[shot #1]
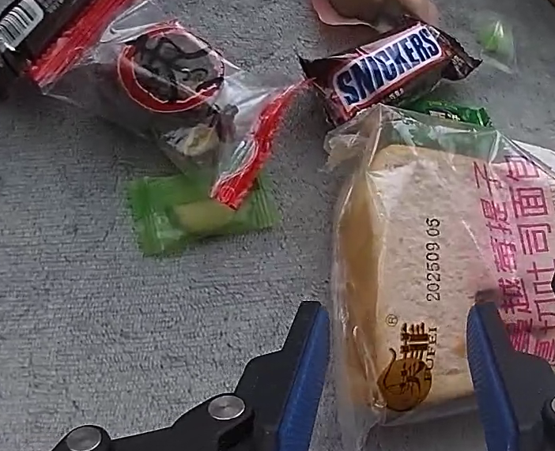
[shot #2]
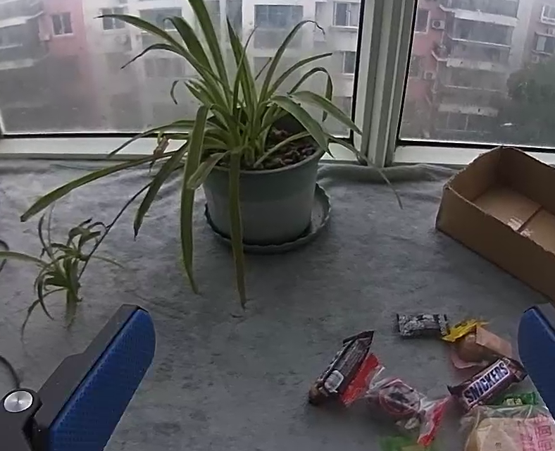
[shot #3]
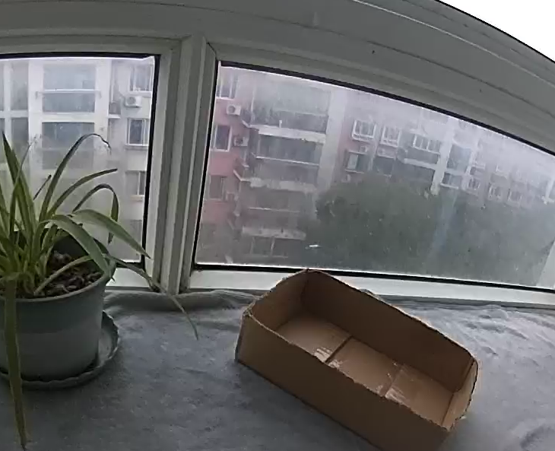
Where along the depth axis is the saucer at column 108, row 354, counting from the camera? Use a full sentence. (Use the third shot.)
The distance between the lens and the saucer at column 108, row 354 is 463 millimetres.
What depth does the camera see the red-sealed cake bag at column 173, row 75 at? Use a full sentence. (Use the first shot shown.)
The depth of the red-sealed cake bag at column 173, row 75 is 135 millimetres.
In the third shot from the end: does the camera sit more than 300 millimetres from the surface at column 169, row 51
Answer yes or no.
No.
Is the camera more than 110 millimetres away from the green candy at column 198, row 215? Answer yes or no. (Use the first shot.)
Yes.
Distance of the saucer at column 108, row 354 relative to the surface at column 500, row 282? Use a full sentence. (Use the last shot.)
The 3D distance between the surface at column 500, row 282 and the saucer at column 108, row 354 comes to 746 millimetres.
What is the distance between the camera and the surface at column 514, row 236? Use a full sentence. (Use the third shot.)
The surface at column 514, row 236 appears at a camera distance of 819 millimetres.
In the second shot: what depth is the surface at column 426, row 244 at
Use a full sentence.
The distance from the camera to the surface at column 426, row 244 is 488 millimetres.
